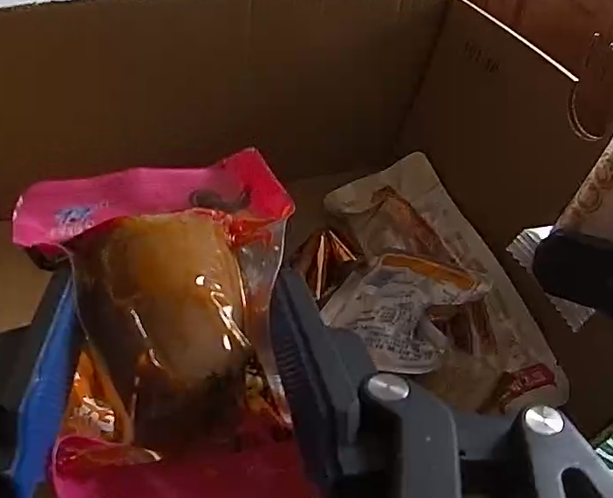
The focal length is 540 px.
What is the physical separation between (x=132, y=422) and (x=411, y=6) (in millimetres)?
261

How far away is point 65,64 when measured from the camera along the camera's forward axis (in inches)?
8.62

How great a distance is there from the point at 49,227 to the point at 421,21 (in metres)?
0.241

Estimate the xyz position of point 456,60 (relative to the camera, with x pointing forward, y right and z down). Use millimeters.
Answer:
(291, 91, -104)

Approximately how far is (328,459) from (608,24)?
1.430 m

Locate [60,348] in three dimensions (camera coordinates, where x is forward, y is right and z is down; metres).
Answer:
(0.091, -0.044, 0.020)

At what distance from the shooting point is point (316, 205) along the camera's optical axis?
31.8 centimetres

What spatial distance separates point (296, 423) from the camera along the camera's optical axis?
0.093 meters

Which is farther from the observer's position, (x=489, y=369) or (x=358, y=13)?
(x=358, y=13)

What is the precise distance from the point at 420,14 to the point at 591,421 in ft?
0.770

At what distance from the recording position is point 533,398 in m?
0.233

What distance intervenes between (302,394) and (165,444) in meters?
0.030

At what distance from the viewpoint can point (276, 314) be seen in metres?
0.109

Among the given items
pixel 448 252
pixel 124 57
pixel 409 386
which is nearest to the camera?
pixel 409 386

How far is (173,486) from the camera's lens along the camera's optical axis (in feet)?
0.319

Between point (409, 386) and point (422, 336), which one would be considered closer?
point (409, 386)

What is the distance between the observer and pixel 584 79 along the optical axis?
1.263 m

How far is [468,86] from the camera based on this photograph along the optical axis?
0.286 m

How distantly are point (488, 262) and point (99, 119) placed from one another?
0.712ft

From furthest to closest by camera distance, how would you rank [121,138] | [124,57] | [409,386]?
1. [121,138]
2. [124,57]
3. [409,386]

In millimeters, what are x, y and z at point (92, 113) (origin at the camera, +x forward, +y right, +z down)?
(243, -104, -66)

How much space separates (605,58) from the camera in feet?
3.867

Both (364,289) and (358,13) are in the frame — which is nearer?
(364,289)
